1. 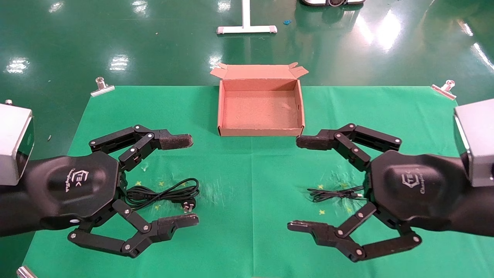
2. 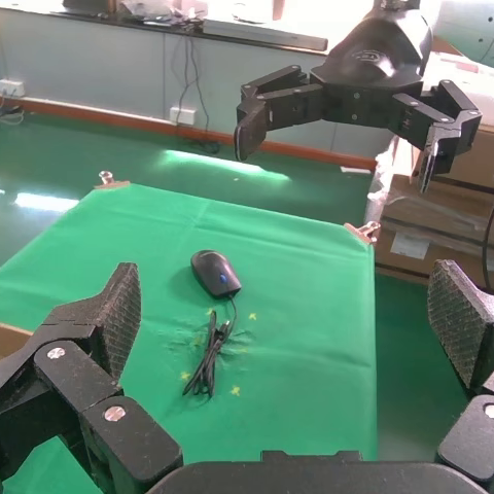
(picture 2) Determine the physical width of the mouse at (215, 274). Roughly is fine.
approximately 6 centimeters
